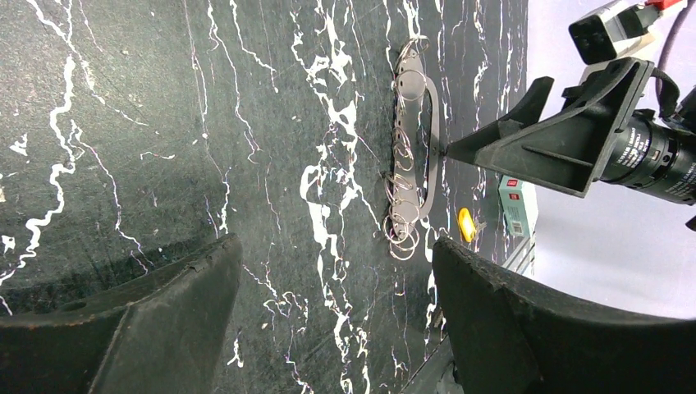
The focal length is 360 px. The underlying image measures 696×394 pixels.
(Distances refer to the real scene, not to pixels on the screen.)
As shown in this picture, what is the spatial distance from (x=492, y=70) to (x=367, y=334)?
364mm

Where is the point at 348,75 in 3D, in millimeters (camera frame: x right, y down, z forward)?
(4, -79, 225)

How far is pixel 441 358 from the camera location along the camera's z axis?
0.386m

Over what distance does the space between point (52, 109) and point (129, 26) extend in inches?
1.58

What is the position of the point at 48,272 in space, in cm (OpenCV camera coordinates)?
(-9.5, 2.3, 11.4)

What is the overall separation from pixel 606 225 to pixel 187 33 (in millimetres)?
716

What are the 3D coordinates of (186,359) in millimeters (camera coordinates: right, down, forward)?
(-43, 44, 97)

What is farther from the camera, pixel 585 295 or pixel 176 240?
pixel 585 295

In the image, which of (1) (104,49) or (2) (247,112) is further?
(2) (247,112)

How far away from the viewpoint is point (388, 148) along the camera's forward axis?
10.55 inches

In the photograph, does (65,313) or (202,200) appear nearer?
(65,313)

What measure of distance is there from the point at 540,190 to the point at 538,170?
0.465 metres

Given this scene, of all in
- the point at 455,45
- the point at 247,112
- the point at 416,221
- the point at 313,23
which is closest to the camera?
the point at 247,112

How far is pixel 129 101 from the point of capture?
12.8 cm

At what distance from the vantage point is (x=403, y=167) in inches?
11.32

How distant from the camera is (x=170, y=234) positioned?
5.67 inches

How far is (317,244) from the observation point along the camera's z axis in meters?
0.214

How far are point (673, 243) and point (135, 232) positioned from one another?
0.748m

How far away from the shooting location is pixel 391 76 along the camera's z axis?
0.264 metres

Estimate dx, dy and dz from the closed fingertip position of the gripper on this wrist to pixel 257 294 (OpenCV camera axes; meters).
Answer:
(-0.041, 0.030, 0.032)

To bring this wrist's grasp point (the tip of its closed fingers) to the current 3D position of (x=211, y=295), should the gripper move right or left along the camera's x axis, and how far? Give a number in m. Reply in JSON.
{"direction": "left", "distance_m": 0.040}

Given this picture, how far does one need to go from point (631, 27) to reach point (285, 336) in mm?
346

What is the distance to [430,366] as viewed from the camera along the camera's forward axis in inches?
14.33

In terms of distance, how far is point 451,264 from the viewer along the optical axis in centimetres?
12.3

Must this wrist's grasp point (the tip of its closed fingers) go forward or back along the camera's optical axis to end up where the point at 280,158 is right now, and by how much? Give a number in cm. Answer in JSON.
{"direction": "forward", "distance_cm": 3.7}

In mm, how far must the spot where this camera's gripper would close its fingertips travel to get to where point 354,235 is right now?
95

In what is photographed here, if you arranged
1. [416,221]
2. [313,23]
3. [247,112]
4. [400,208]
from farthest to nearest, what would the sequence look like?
[416,221] → [400,208] → [313,23] → [247,112]
